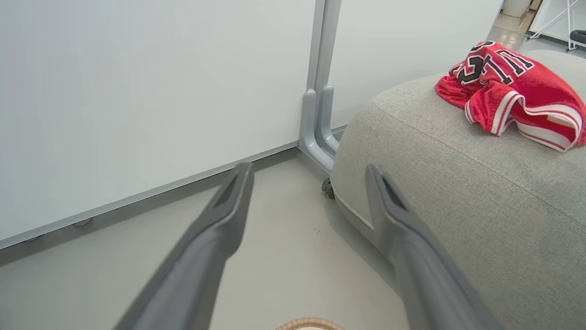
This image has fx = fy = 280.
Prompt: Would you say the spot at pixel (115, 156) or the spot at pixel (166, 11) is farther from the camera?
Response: The spot at pixel (115, 156)

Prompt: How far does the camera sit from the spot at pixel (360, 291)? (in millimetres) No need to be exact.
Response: 571 mm

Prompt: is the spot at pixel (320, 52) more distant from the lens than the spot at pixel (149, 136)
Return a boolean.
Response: True

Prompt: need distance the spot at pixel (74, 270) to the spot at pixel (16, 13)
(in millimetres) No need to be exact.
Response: 451 mm

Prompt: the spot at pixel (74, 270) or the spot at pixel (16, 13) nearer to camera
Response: The spot at pixel (16, 13)

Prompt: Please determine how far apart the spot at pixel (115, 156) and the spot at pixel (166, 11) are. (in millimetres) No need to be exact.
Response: 286 mm

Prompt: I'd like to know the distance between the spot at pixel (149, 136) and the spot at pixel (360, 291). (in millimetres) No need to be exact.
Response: 526 mm

